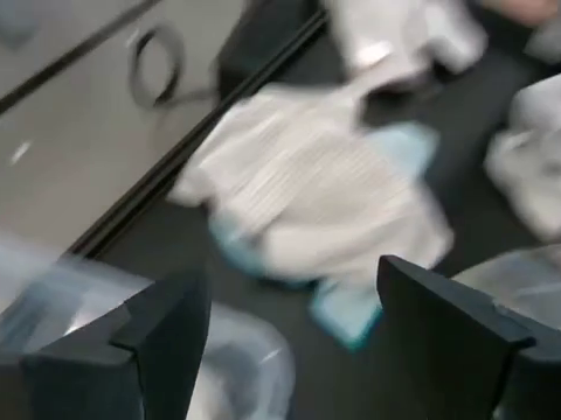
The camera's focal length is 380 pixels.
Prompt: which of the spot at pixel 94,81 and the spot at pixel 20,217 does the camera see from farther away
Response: the spot at pixel 94,81

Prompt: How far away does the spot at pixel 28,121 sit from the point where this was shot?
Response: 1.46 meters

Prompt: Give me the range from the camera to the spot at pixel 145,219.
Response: 0.42 meters

